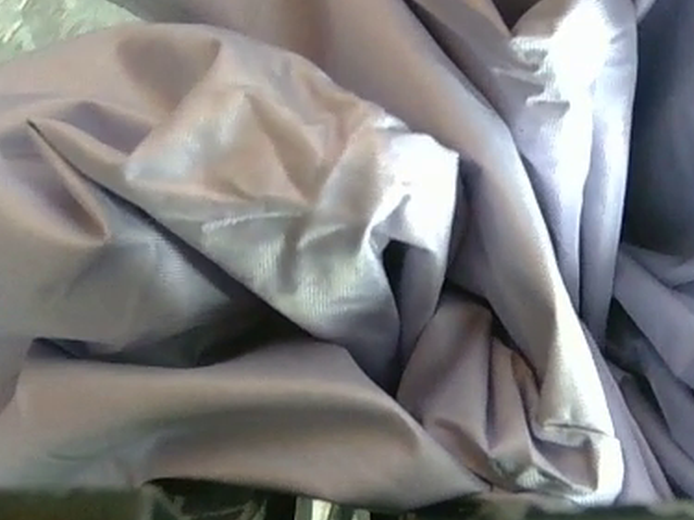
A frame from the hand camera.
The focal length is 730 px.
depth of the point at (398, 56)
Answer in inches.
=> 3.5 in
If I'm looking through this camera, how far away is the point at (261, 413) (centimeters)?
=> 7.5 cm
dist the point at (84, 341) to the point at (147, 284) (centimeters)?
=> 1.1 cm
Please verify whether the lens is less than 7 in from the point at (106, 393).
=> yes
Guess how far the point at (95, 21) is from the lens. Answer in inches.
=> 10.3 in
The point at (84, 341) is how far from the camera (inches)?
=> 3.2 in
